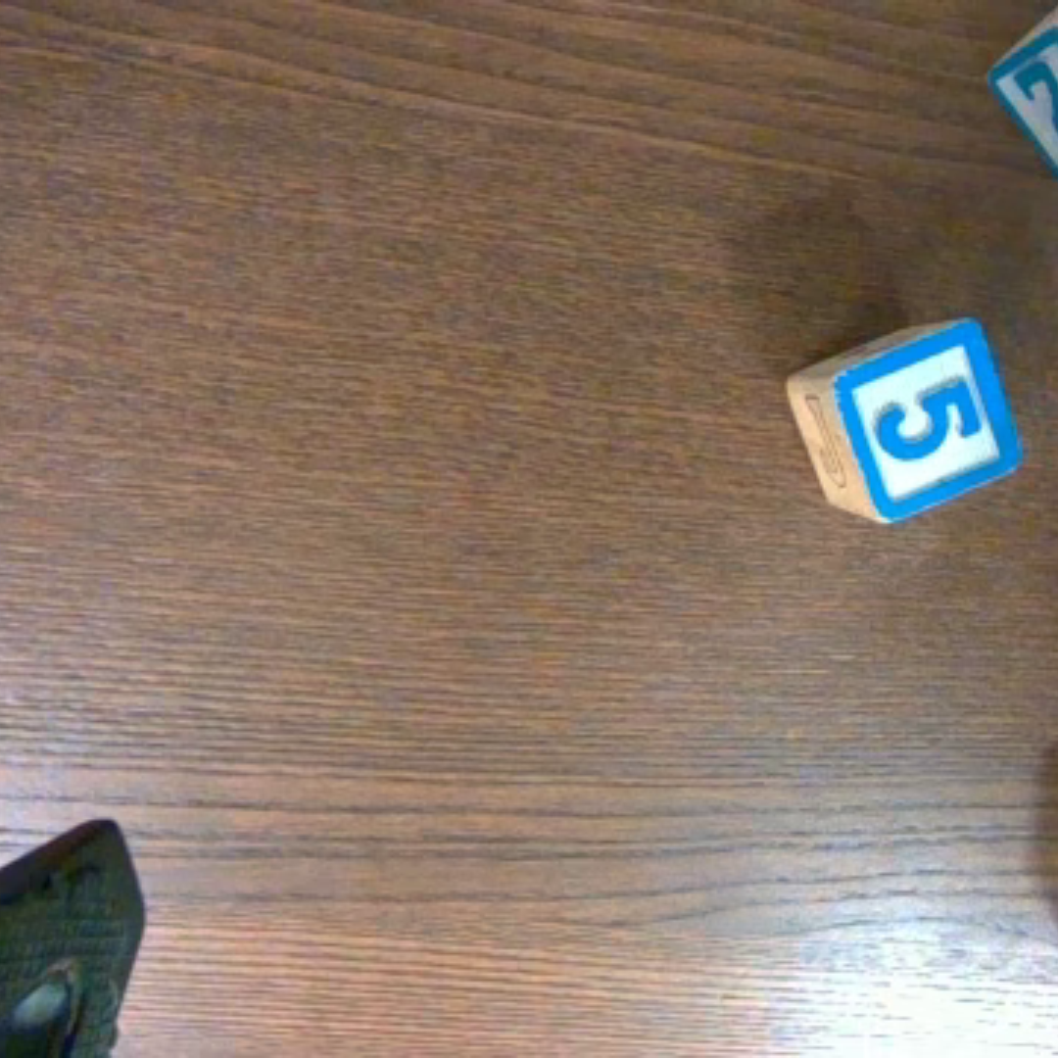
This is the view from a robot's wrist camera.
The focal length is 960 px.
[INFO] the blue-faced cube @ (900,412) measured width: 39 millimetres.
[INFO] the blue-faced cube @ (900,412) z distance from camera: 176 millimetres.
